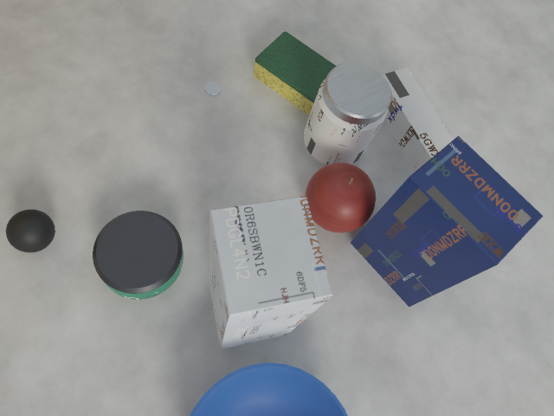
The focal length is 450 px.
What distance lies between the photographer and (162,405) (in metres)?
0.420

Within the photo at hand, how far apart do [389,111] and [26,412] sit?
1.658 feet

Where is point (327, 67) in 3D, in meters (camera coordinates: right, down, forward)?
(0.064, -0.177, 0.567)

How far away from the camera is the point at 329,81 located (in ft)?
1.532

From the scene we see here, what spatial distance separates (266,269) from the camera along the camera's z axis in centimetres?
29.3

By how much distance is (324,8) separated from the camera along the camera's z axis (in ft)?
2.142

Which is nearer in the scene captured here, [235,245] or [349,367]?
[235,245]

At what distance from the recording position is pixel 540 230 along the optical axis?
1.823 ft

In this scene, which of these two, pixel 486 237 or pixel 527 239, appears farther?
pixel 527 239

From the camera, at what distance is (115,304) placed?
45.0cm

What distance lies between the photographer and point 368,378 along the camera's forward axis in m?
0.457

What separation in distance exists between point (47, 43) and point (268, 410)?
0.501 meters

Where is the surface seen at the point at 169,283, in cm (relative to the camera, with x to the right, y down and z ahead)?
(-10.7, 7.5, 44.9)

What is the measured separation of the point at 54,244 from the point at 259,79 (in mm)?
312

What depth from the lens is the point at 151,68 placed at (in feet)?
1.865

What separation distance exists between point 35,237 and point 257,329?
0.233m

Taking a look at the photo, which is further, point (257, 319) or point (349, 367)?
point (349, 367)
